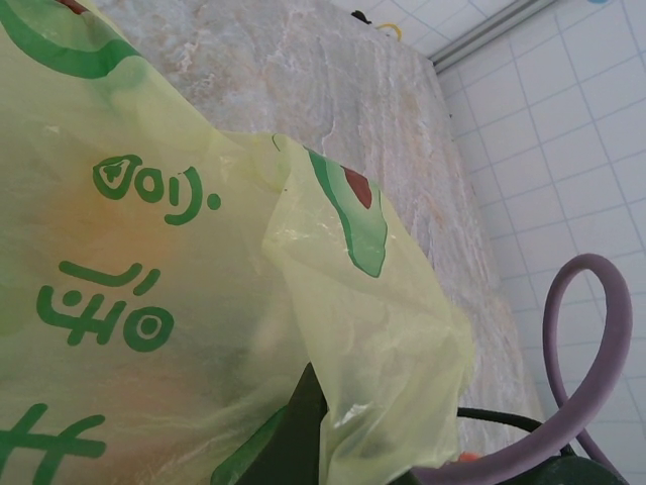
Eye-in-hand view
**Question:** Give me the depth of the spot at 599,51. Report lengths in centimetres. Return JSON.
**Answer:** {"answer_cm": 62.0}

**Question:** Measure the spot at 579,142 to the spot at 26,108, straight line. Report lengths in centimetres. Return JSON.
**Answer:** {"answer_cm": 73.6}

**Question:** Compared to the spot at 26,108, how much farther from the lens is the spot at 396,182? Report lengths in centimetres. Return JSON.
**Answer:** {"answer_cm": 31.0}

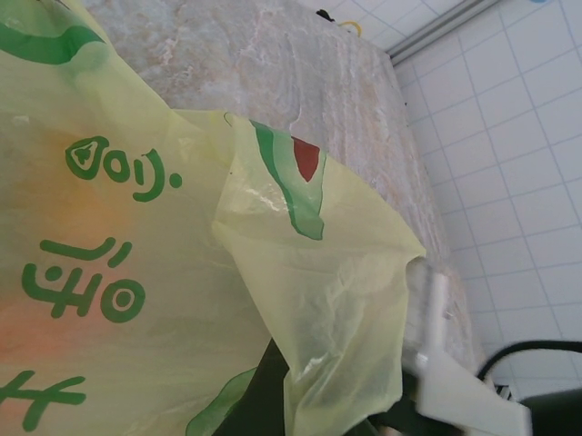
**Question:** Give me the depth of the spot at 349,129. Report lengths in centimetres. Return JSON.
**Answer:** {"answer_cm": 52.6}

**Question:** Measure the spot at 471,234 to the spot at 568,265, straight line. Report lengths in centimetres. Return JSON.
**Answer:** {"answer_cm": 16.4}

